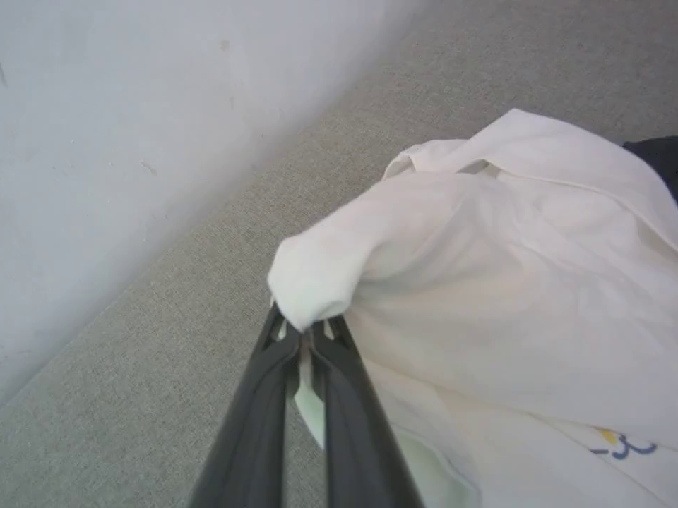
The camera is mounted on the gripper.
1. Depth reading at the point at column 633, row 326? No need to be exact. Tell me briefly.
Somewhere near 17 cm.
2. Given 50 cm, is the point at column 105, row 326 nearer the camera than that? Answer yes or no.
Yes
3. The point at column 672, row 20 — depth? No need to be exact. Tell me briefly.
About 31 cm.
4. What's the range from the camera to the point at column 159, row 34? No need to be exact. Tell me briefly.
Around 26 cm.
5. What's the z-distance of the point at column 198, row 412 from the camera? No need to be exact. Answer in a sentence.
That's 21 cm.
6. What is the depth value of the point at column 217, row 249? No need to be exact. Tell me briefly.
Roughly 27 cm.
